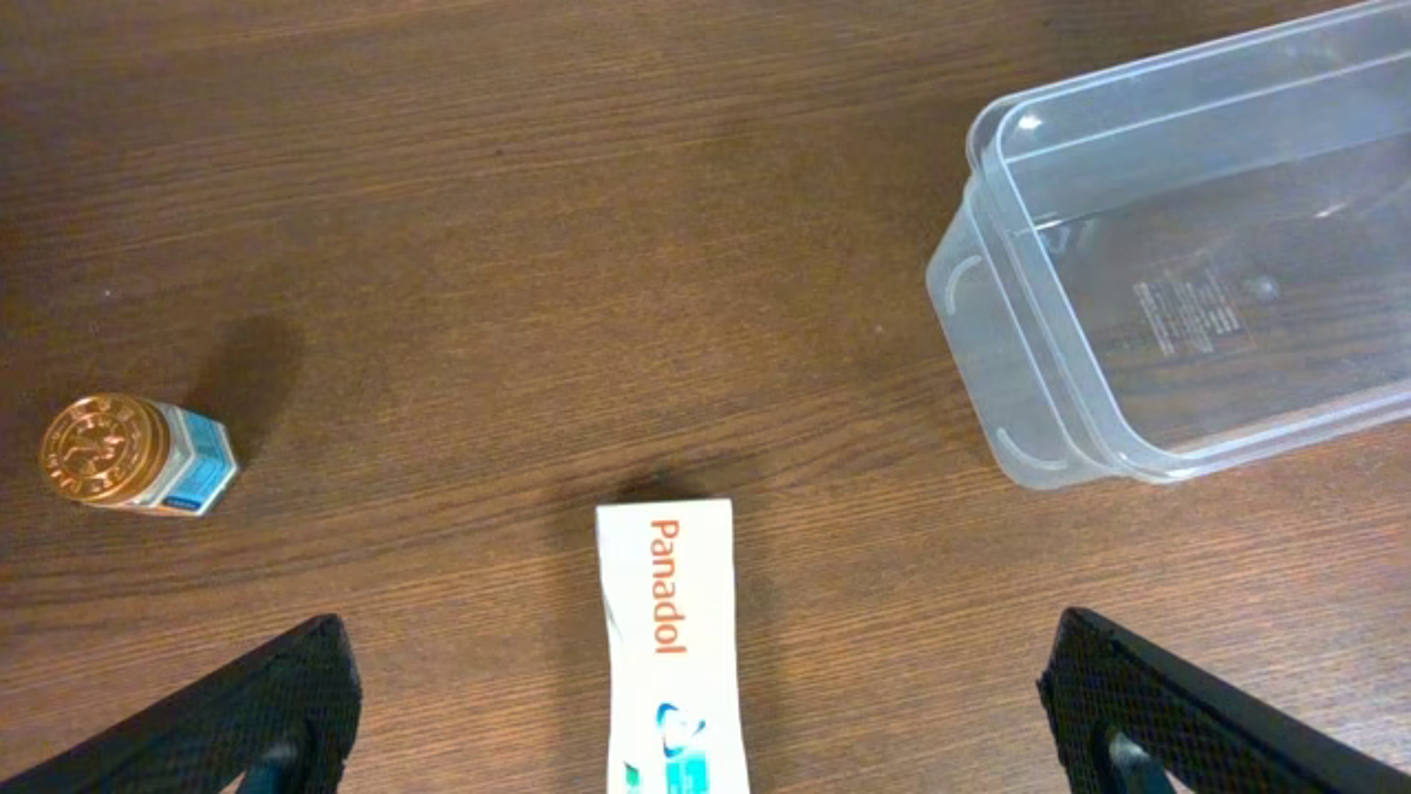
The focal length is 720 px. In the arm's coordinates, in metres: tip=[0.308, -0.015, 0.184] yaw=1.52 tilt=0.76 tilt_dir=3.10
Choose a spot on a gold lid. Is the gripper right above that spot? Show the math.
Gold lid: at (111, 437)
Going straight down, the gripper lands at: (710, 632)
Error right in the picture ≈ -0.207 m
Error up in the picture ≈ 0.063 m
Picture right, in the arm's axes = (cos(yaw), sin(yaw)) = (cos(1.52), sin(1.52)) = (0.051, 0.999)
Picture up, in the arm's axes = (-sin(yaw), cos(yaw)) = (-0.999, 0.051)
Move = error right × picture right + error up × picture up = -0.207 × (0.051, 0.999) + 0.063 × (-0.999, 0.051) = (-0.073, -0.204) m
Target = tip + move = (0.308, -0.015) + (-0.073, -0.204) = (0.235, -0.219) m
Length of the move = √((-0.073)² + (-0.204)²) = 0.217 m
Lined up (within 0.02 m)? 0.217 ≥ 0.02, so no
